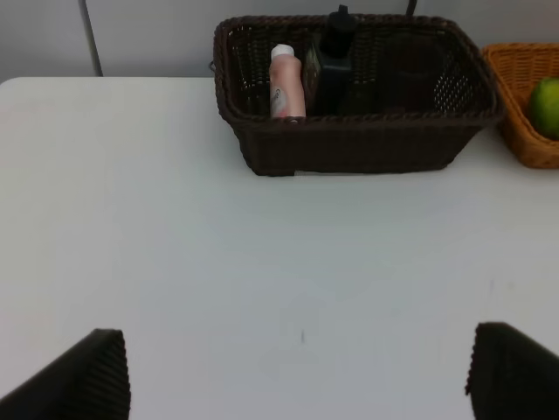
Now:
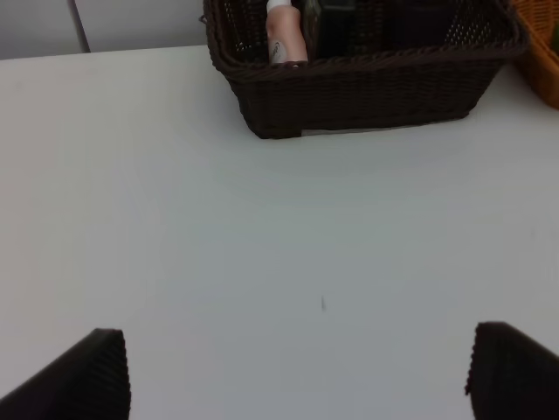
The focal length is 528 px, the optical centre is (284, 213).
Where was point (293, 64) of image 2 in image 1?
[292, 119]
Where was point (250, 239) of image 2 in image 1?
[242, 273]
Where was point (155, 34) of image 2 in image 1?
[165, 65]
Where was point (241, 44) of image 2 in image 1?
[245, 82]
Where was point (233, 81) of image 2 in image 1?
[237, 129]
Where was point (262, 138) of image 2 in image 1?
[258, 175]
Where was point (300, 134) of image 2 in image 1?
[293, 174]
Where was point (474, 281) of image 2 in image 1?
[437, 326]
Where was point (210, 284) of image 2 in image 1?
[203, 314]
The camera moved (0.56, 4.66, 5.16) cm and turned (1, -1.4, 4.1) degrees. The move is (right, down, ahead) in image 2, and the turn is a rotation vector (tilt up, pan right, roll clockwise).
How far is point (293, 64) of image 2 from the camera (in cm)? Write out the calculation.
Same point in image 1: (292, 119)
Lens distortion: small
Corrected for the turn = (292, 119) rotated by (-1, 1.4, -4.1) degrees = (298, 128)
Shift in y = 128 − 64 = 64 px
Pixels from centre = 128 − 213 = -85 px
Depth = (focal length × move down − pixels from centre × move ahead) / shift = (528 × 4.66 − (-85) × 5.16) / 64 = (2460.48 − (-438.6)) / 64 = 2899.08 / 64 = 45.3 cm
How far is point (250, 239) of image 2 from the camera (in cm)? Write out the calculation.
Same point in image 1: (242, 273)
Lens distortion: small
Corrected for the turn = (242, 273) rotated by (-1, 1.4, -4.1) degrees = (260, 285)
Shift in y = 285 − 239 = 46 px
Pixels from centre = 285 − 213 = 72 px
Depth = (focal length × move down − pixels from centre × move ahead) / shift = (528 × 4.66 − 72 × 5.16) / 46 = (2460.48 − 371.52) / 46 = 2088.96 / 46 = 45.4 cm
